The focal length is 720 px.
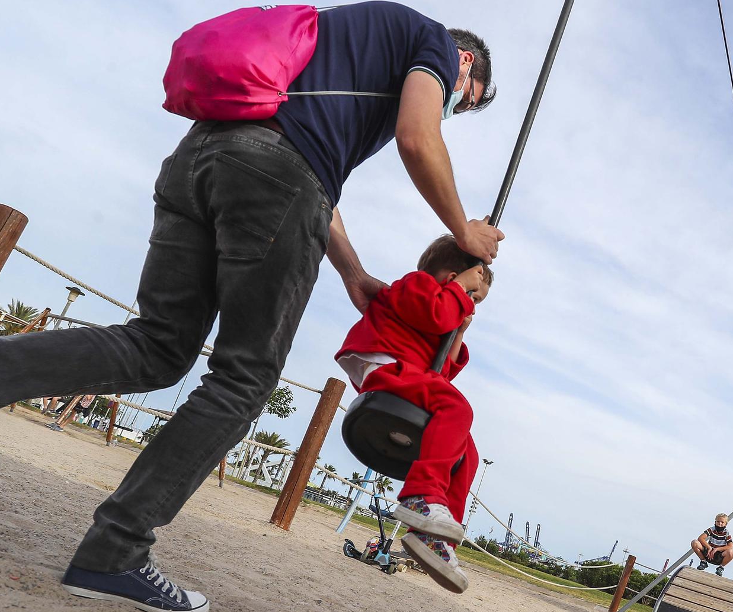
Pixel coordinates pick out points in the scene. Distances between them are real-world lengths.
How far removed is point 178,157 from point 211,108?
20cm

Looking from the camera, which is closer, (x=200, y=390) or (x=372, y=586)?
(x=200, y=390)

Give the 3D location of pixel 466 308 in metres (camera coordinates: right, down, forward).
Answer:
(0.33, 0.01, 2.34)

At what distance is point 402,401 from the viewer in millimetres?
2101

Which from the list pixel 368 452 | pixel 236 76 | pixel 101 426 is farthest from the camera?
pixel 101 426

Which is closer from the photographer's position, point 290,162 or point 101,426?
point 290,162

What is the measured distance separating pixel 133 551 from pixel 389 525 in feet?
27.7

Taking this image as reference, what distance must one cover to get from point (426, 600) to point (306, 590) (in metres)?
1.71

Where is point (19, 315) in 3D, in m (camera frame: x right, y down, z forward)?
(-15.62, 0.51, 33.52)

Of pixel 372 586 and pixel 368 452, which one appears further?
pixel 372 586

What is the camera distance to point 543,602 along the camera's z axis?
8241mm

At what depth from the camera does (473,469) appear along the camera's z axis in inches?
91.4

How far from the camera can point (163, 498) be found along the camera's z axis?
1.81 metres

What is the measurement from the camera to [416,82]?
6.22ft

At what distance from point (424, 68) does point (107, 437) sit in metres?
9.25

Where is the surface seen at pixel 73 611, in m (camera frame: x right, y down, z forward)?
(-0.70, 0.73, 1.71)

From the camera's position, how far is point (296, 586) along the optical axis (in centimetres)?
330

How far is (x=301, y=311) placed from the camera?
6.24ft

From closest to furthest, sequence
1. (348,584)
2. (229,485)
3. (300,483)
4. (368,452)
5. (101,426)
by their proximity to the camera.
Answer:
(368,452) → (348,584) → (300,483) → (229,485) → (101,426)

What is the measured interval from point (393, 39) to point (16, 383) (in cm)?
127

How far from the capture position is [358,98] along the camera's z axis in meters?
1.92

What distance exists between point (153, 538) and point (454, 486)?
3.10ft

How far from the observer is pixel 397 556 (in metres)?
5.07
